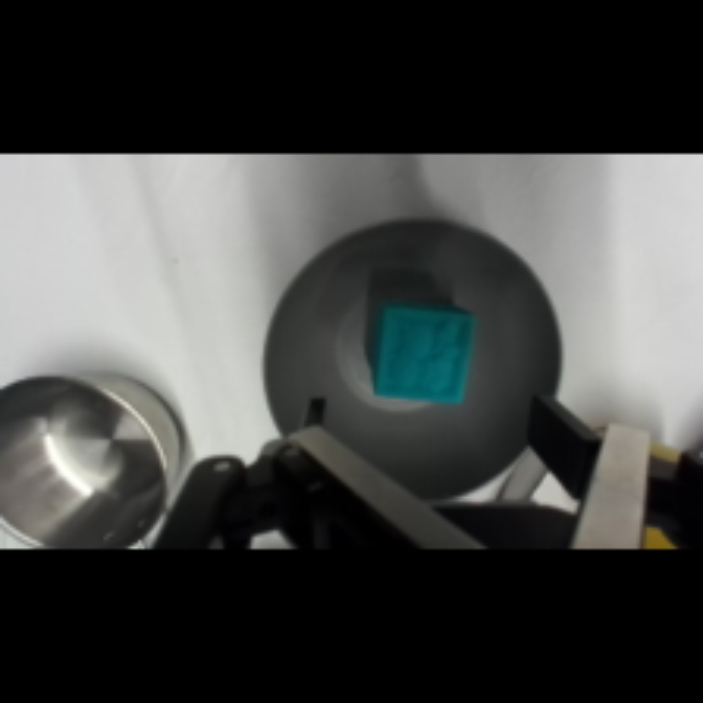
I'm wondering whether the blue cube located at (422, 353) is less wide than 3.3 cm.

No

